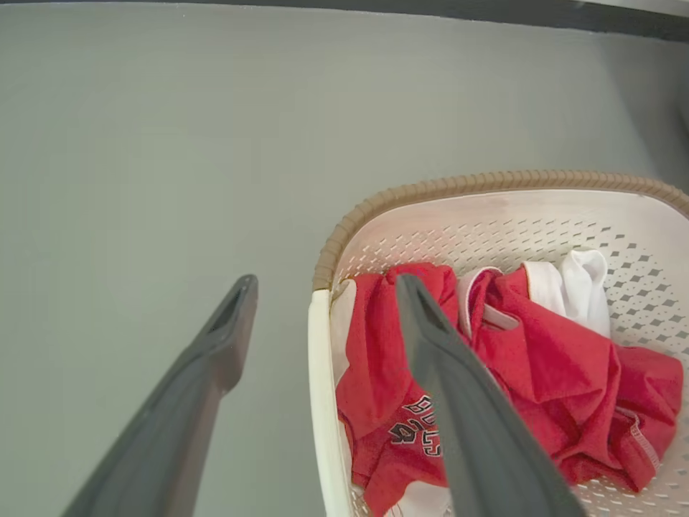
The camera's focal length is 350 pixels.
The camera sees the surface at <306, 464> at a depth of 26 centimeters.
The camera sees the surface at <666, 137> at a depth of 43 centimeters.
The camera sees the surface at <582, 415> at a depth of 26 centimeters.
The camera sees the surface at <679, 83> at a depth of 42 centimeters.
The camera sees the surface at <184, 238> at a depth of 31 centimeters.
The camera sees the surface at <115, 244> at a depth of 30 centimeters.
